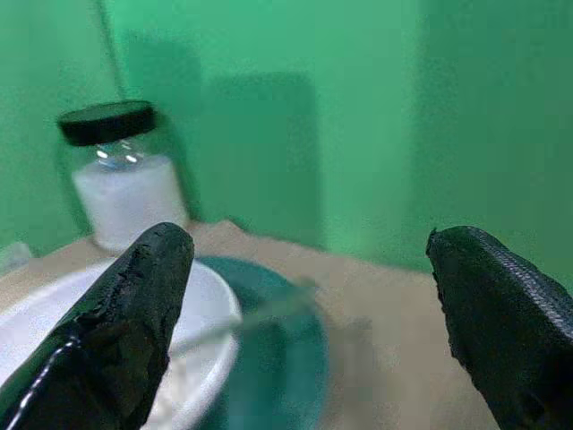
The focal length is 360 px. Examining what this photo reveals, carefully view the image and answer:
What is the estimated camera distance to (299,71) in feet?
1.025

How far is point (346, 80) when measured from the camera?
0.962ft

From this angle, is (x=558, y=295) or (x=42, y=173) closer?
(x=558, y=295)

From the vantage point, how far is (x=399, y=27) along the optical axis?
0.256 meters

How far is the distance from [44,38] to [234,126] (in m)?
0.226

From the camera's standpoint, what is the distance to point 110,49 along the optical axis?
1.419 ft

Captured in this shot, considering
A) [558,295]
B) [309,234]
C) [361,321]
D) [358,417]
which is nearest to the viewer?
[558,295]

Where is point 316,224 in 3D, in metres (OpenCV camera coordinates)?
(0.030, 0.014, 0.371)

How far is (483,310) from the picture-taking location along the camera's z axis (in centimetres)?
7.4

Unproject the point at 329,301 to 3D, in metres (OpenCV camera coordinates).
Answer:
(0.037, 0.078, 0.314)

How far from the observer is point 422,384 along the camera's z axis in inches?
9.14

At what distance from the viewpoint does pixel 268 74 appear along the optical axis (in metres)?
0.332

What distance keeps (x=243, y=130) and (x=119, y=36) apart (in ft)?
0.648

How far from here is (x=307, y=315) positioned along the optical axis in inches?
10.74

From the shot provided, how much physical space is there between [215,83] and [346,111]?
0.146 meters

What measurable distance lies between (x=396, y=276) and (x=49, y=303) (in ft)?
0.909

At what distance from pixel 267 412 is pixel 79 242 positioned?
343mm

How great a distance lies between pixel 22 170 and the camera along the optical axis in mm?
391

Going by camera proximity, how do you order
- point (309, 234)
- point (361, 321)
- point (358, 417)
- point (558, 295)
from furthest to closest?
point (309, 234)
point (361, 321)
point (358, 417)
point (558, 295)

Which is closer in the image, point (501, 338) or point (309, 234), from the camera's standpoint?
point (501, 338)

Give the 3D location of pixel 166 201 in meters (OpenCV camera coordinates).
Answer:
(-0.133, -0.011, 0.403)

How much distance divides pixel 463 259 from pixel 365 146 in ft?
0.780

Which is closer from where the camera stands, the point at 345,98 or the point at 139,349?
the point at 139,349
